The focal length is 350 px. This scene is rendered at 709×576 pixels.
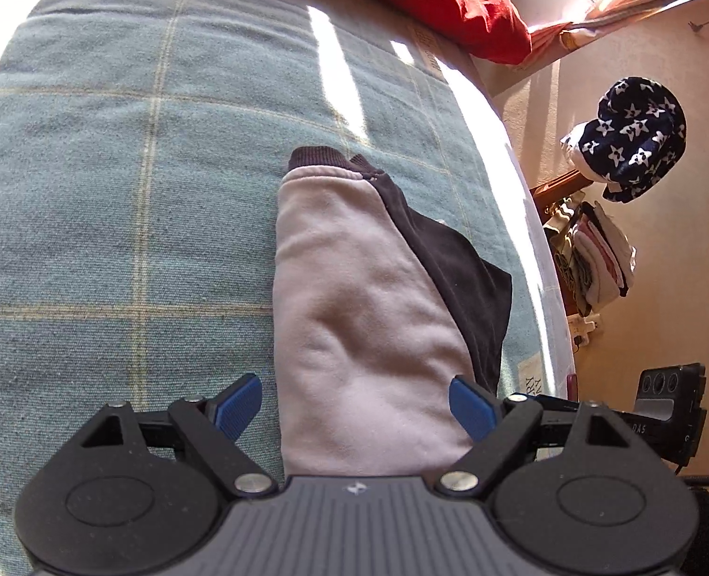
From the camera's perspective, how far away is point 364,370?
7.50 inches

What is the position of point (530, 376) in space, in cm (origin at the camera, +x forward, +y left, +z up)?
(37.0, -21.0, -10.4)

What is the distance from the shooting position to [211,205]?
7.51 inches

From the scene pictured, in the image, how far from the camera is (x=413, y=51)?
0.44 meters

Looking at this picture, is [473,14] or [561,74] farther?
[561,74]

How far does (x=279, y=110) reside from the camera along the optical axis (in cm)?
24.4

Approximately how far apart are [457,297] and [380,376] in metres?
0.09

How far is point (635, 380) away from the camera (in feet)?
3.44

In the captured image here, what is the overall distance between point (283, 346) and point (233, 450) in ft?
0.35

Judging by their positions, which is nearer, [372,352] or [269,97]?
[372,352]

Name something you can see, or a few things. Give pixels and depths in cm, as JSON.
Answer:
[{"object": "folded pale-and-black sweatshirt", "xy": [360, 318], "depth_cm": 19.0}, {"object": "bed", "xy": [125, 191], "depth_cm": 16.1}]

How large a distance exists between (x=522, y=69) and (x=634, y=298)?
1.22 metres

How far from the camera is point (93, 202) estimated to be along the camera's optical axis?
0.486 feet

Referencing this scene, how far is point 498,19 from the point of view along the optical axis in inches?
20.16

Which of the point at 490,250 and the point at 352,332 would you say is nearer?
the point at 352,332

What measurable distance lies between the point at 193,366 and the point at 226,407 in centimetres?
8.0

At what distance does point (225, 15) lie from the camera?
0.787 feet

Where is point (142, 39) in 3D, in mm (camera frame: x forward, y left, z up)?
(185, 167, 197)
